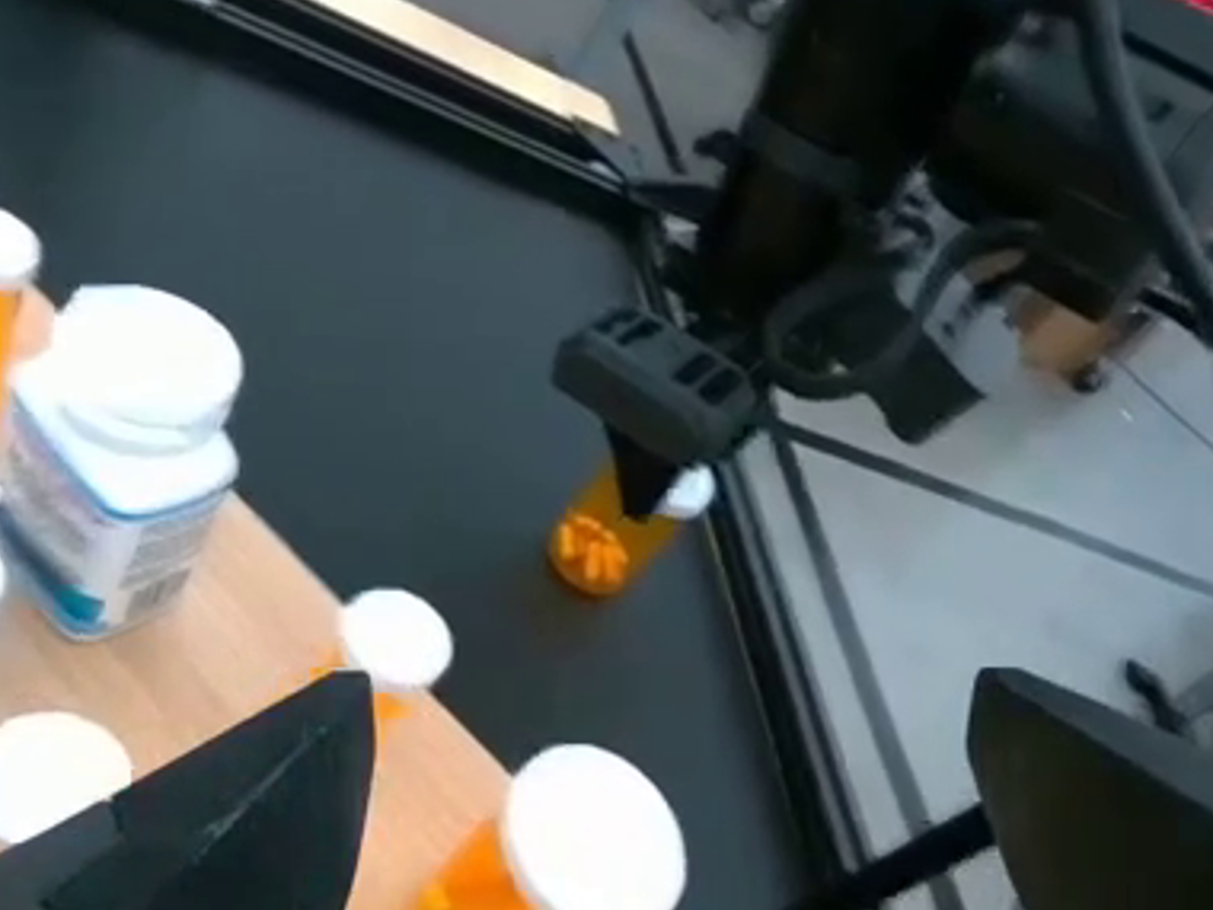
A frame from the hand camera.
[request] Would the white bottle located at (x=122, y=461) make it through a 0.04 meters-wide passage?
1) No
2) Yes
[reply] 1
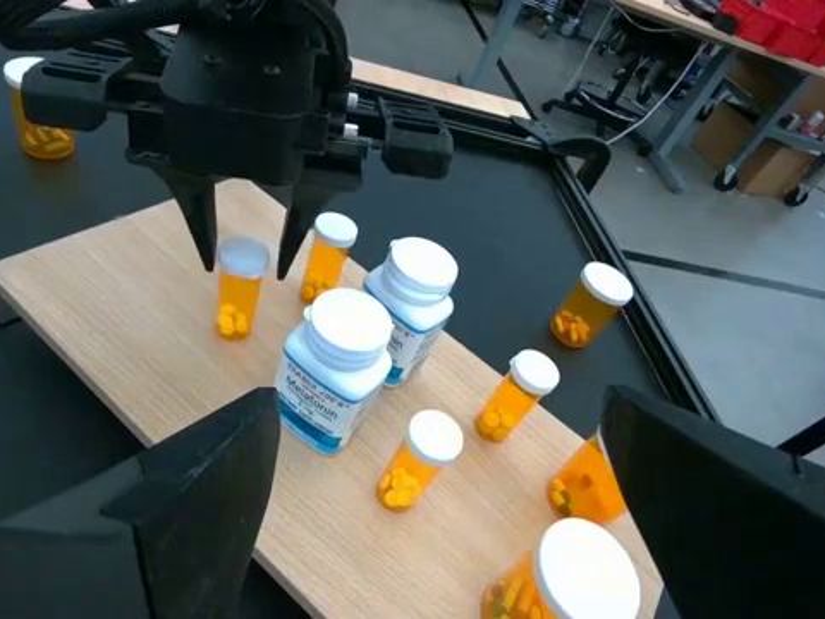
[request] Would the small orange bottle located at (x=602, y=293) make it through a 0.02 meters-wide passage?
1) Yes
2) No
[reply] 2
